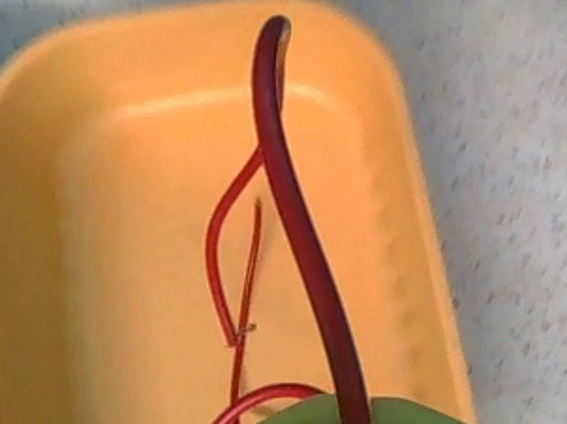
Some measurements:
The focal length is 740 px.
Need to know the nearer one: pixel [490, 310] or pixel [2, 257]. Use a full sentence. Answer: Looking at pixel [490, 310] and pixel [2, 257], the camera sits closer to pixel [2, 257].
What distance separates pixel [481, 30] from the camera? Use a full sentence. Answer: Measured from the camera, pixel [481, 30] is 35.4 cm away.
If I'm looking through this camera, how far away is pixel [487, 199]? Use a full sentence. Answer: Pixel [487, 199] sits 33.5 cm from the camera.
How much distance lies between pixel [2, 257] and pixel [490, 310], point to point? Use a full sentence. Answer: The vector from pixel [2, 257] to pixel [490, 310] has a length of 20.1 cm.
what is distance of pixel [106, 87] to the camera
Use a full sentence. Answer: In camera coordinates, pixel [106, 87] has a depth of 32.3 cm.
